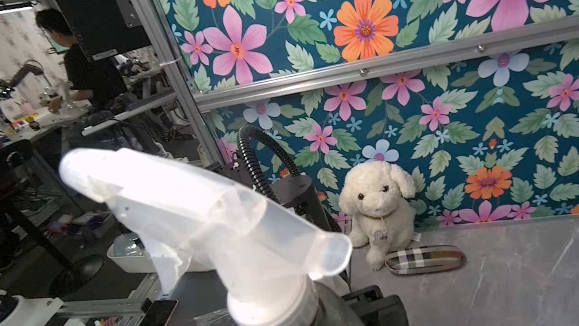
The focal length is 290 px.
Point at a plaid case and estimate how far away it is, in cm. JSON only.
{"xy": [429, 259], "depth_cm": 63.2}
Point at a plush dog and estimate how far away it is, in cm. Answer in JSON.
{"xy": [377, 181], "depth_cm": 59.4}
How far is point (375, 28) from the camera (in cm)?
52.9
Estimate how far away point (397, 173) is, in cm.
59.0
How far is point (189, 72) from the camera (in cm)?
61.2
